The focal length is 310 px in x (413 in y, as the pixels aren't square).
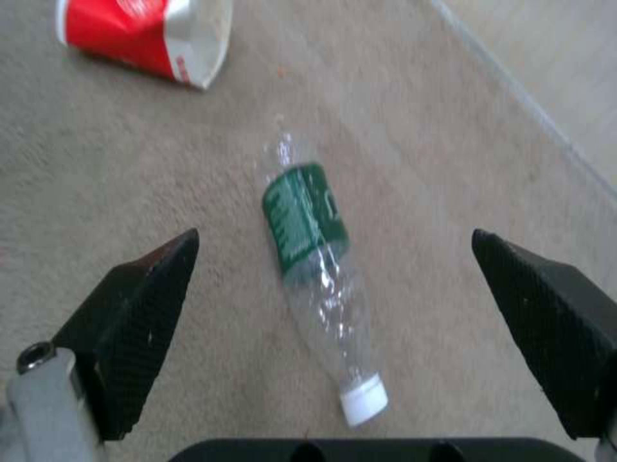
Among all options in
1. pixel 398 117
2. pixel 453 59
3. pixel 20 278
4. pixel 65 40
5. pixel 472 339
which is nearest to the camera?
pixel 20 278

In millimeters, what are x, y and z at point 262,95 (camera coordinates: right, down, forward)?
(-50, -108, 332)

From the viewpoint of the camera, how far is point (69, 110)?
0.24 meters

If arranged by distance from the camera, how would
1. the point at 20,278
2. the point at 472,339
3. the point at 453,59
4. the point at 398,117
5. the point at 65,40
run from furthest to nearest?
the point at 453,59
the point at 398,117
the point at 472,339
the point at 65,40
the point at 20,278

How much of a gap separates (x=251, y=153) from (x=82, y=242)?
144 mm

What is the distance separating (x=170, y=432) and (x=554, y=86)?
78.2 centimetres

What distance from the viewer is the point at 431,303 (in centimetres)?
30.4

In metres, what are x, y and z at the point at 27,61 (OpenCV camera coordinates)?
(-0.220, -0.099, 0.244)

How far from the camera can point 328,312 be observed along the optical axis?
241 millimetres

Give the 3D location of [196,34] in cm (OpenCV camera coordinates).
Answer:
(-10.3, -13.5, 28.6)

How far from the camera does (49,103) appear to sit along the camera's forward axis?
9.33 inches

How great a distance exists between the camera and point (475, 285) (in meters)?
0.34

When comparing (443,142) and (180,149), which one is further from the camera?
(443,142)

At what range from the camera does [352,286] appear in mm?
255

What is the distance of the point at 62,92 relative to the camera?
0.24 m

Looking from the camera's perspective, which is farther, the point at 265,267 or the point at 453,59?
the point at 453,59

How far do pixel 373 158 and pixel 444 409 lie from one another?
0.674 feet

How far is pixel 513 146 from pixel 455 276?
0.30m

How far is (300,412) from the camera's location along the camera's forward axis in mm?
220

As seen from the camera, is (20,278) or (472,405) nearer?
(20,278)

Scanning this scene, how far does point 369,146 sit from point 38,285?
310mm

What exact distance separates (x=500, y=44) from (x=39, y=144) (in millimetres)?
764

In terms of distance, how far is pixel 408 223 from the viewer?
338 mm
